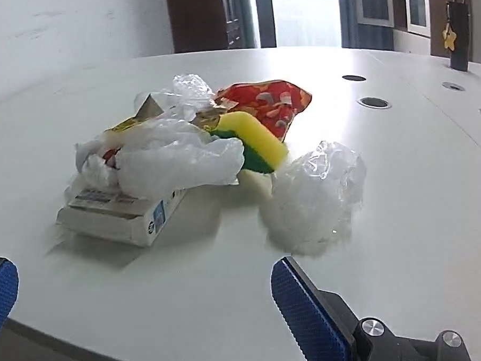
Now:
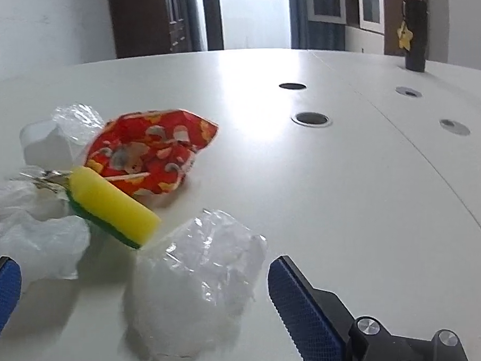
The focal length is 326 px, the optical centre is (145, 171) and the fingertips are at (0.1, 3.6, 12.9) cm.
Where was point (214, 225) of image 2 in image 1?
[329, 152]
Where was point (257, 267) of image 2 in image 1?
[362, 179]
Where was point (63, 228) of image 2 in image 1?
[230, 143]
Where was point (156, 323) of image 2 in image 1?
[298, 217]
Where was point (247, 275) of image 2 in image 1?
[357, 184]
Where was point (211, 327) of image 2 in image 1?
[336, 221]
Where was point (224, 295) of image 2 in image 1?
[345, 195]
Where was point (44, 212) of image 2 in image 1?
[204, 138]
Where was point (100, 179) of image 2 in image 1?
[247, 115]
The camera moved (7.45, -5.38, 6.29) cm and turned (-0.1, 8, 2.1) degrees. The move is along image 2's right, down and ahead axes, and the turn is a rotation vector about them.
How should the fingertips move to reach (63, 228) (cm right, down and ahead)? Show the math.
Same point in image 1: (230, 143)
Lens distortion: small
Corrected for the turn = (230, 143) rotated by (0.1, -8, -2.1) degrees = (182, 141)
Parallax in x = 182 - 63 = 119 px
Pixels from centre = 182 - 145 = 37 px
Depth = (focal length · move right - pixels from centre · move ahead) / parallax = (326 · 7.45 - 37 · 6.29) / 119 = (2428.7 - 232.73) / 119 = 2195.97 / 119 = 18.5 cm
Right of the camera ≈ -4.8 cm
Down from the camera ≈ 3.3 cm
From the fingertips = (right, down, depth) - fingertips = (-4.8, 3.3, 18.5) - (0.1, 3.6, 12.9) = (-4.9, -0.3, 5.6) cm
Between the fingers? no
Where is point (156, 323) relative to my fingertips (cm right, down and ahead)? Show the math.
Same point in image 1: (298, 217)
Lens distortion: large, but it has little effect on this depth
Corrected for the turn = (298, 217) rotated by (0.1, -8, -2.1) degrees = (247, 209)
Parallax in y = 209 - 323 = -114 px
Pixels from centre = 209 - 171 = 38 px
Depth = (focal length · move down - pixels from centre · move ahead) / parallax = (326 · (-5.38) - 38 · 6.29) / (-114) = (-1753.88 - 239.02) / (-114) = -1992.9 / (-114) = 17.5 cm
Right of the camera ≈ 0.7 cm
Down from the camera ≈ 8.9 cm
From the fingertips = (right, down, depth) - fingertips = (0.7, 8.9, 17.5) - (0.1, 3.6, 12.9) = (0.6, 5.3, 4.6) cm
Between the fingers? no
